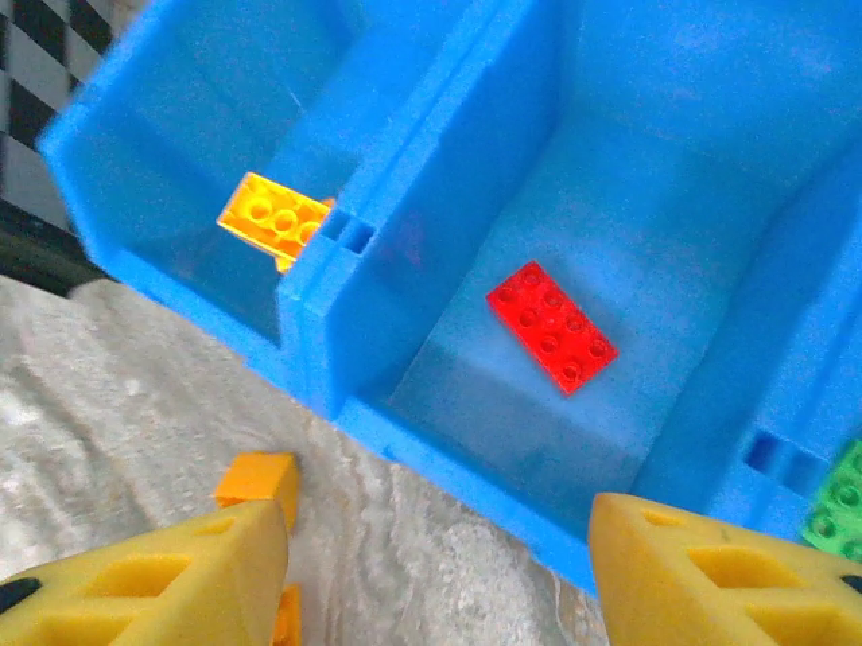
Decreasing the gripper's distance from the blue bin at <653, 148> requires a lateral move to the right.
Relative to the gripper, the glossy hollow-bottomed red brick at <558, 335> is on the right.
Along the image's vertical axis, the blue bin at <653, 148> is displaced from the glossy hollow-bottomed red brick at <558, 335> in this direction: up.
